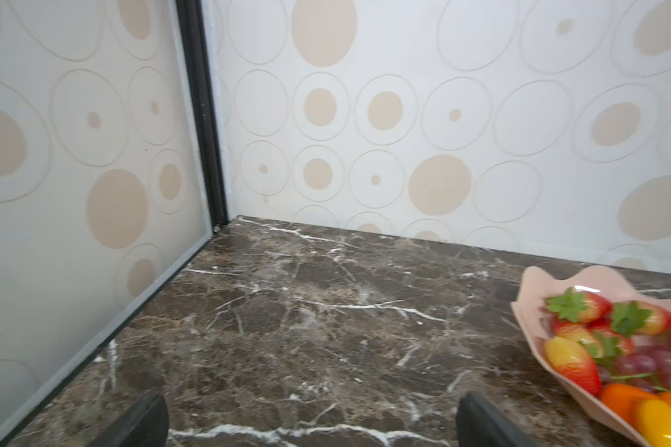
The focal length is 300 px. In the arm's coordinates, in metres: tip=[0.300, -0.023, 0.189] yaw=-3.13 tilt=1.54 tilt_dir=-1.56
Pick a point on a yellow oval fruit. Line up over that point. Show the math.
Yellow oval fruit: pixel (658, 421)
Going straight down, the gripper lands: below the picture
Error right in the picture: about 0.276 m
Error up in the picture: about 0.080 m
Picture right, in the arm's axes = (cos(yaw), sin(yaw)) = (cos(-3.13), sin(-3.13)) = (-1.000, -0.012)
Picture up, in the arm's axes = (-sin(yaw), cos(yaw)) = (0.012, -1.000)
Move = error right * picture right + error up * picture up = 0.276 * (-1.000, -0.012) + 0.080 * (0.012, -1.000) = (-0.275, -0.083) m
Target = tip + move = (0.300, -0.023) + (-0.275, -0.083) = (0.025, -0.106) m
Length of the move = sqrt((-0.275)^2 + (-0.083)^2) = 0.287 m
Lined up to begin with (within 0.02 m)? 0.287 >= 0.02, so no
